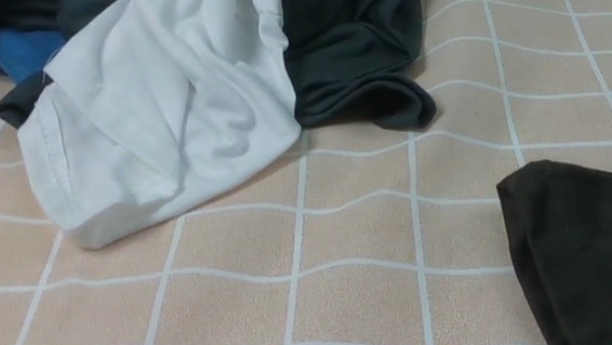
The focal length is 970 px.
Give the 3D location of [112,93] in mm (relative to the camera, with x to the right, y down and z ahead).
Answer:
(-87, -36, 443)

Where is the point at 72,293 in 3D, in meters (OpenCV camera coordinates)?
(-0.086, 0.045, 0.368)

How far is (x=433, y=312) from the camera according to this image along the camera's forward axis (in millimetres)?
341

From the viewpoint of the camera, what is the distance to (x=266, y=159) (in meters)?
0.417

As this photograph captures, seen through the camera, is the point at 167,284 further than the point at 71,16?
No

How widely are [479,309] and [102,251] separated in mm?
149

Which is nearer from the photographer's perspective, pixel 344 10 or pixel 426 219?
pixel 426 219

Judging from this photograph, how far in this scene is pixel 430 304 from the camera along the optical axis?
1.130 feet

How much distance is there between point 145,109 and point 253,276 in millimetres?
110

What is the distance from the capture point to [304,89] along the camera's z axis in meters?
0.459

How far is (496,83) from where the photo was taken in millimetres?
461

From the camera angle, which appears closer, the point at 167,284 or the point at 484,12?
the point at 167,284

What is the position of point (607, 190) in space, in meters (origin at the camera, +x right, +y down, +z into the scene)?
(0.116, 0.007, 0.373)

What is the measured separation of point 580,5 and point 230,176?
23.3 cm

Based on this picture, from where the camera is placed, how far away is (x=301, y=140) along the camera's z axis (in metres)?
0.435

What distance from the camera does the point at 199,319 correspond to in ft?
1.144

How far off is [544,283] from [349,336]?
0.226 feet

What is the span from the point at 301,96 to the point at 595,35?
0.161 meters

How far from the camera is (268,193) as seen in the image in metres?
0.405

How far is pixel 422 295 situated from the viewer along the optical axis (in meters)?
0.348

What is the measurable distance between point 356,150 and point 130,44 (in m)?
0.121
